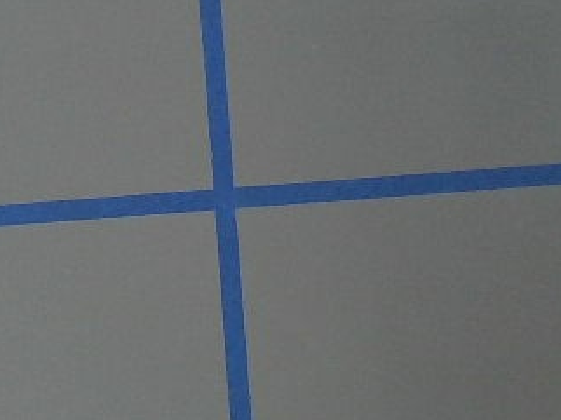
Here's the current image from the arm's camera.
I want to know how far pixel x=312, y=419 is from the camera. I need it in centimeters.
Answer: 37.9
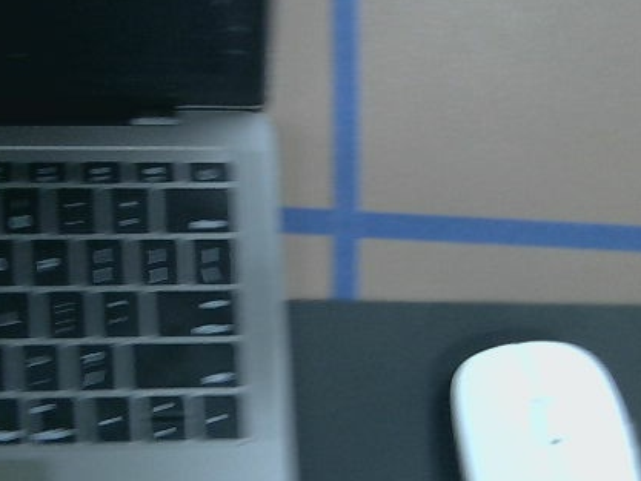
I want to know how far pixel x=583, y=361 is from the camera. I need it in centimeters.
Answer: 30.1
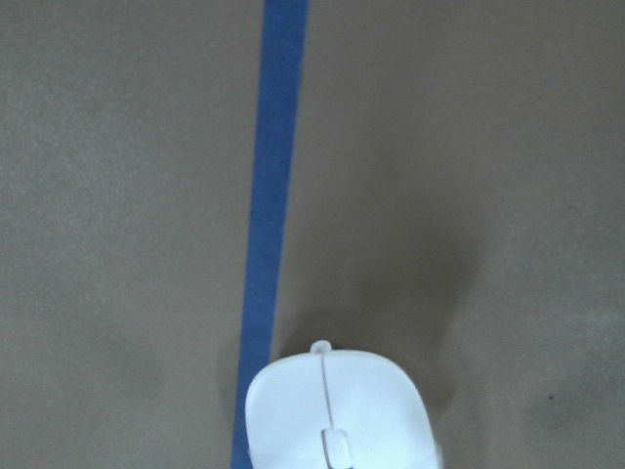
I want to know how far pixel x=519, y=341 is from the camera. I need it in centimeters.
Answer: 14.4
